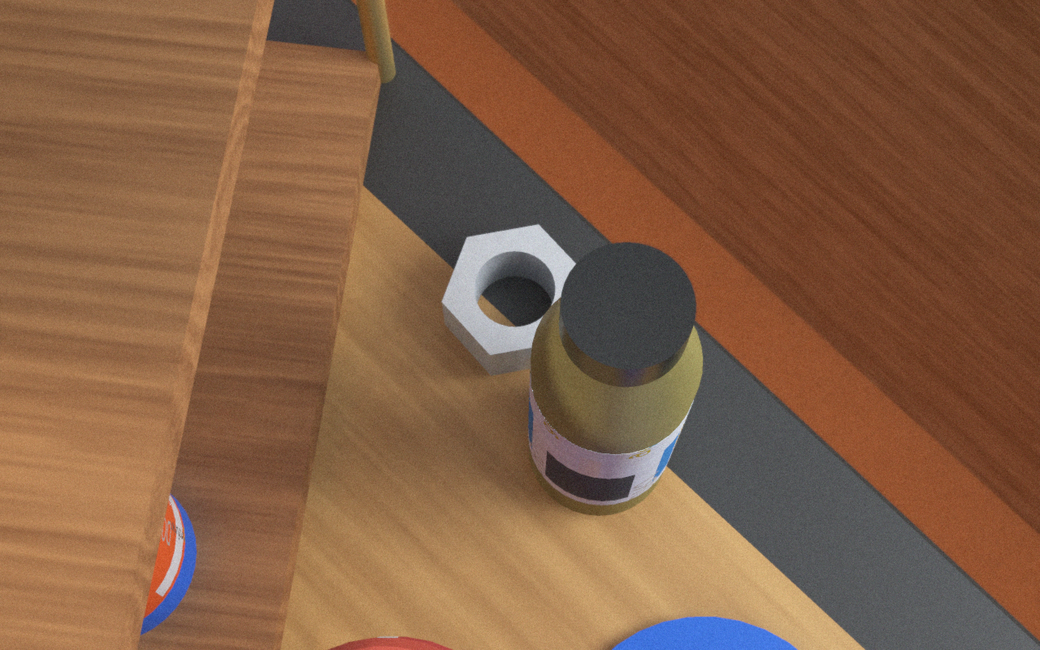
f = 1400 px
Estimate depth: the point at (765, 58).
=> 1019 mm
Can you estimate how far the bottle at (613, 379) is from the nut at (488, 268)?
=> 125 mm
Less than 600 mm from the camera: is that where the nut at (488, 268) is? (Y/N)
=> Y
Measure the point at (765, 58) to the point at (372, 78), straight line.
=> 622 mm
Which one is farther, camera-wise: the bottle at (613, 379) or the point at (764, 209)?
=> The point at (764, 209)
For my depth test, please say which of the point at (578, 32) and the point at (282, 371) is the farther object.
=> The point at (578, 32)
